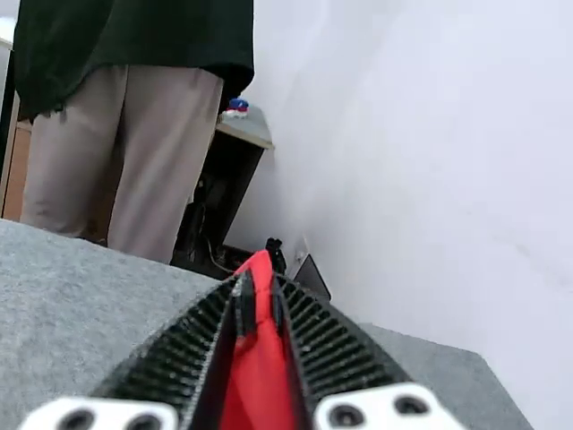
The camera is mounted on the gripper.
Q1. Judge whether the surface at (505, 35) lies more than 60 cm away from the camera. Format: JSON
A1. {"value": true}

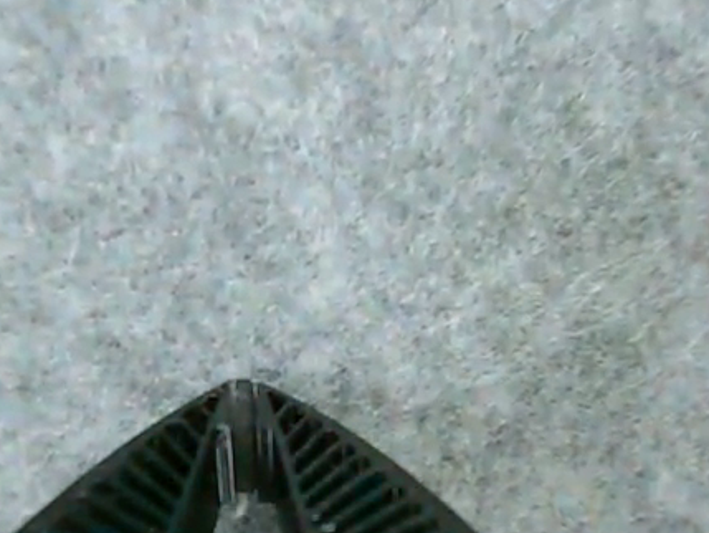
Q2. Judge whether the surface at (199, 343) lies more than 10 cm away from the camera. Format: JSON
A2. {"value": true}

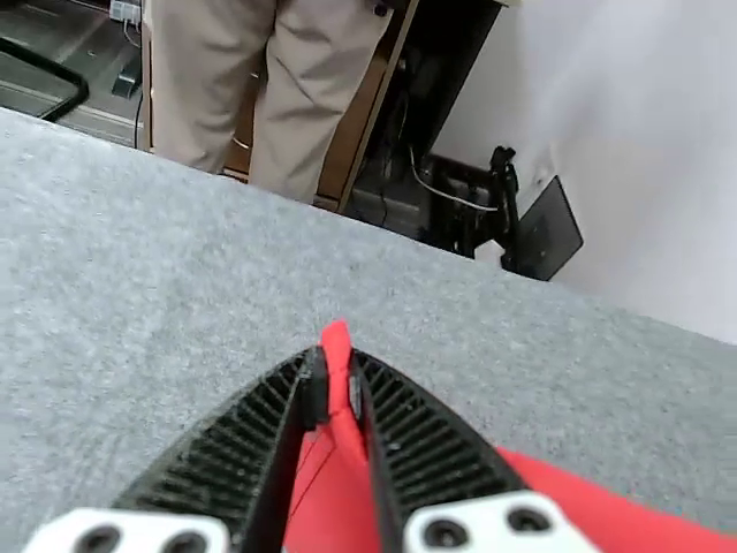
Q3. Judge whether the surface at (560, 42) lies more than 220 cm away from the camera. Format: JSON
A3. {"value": false}

